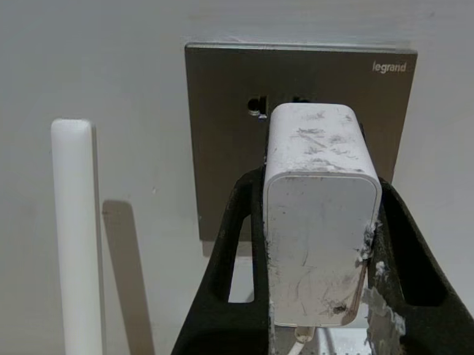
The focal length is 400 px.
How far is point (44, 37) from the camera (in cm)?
14.4
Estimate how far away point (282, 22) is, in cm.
14.4
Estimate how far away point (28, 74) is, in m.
0.15
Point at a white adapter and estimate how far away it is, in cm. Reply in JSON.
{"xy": [322, 187], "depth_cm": 9.9}
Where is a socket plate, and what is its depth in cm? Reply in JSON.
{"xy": [238, 72], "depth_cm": 14.4}
